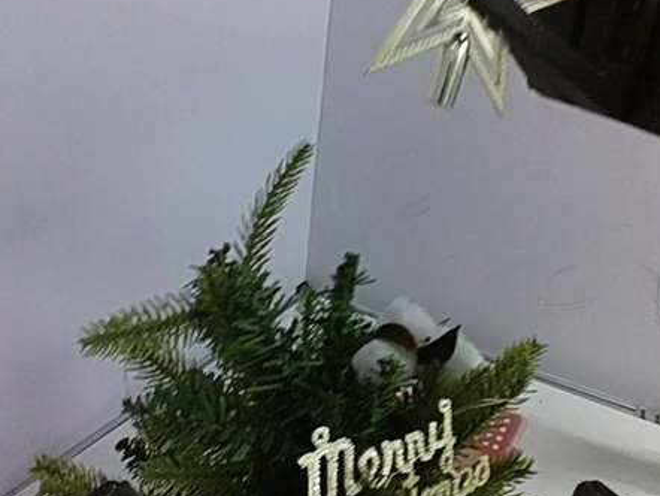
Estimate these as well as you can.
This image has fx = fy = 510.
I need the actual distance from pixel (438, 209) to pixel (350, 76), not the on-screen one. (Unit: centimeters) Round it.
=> roughly 27 cm
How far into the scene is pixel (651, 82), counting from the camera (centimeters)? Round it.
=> roughly 16 cm
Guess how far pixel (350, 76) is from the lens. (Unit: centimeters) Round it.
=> roughly 82 cm
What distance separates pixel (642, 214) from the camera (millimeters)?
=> roughly 658 mm
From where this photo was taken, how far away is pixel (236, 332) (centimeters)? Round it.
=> roughly 20 cm
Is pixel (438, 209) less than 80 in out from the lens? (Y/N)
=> Y
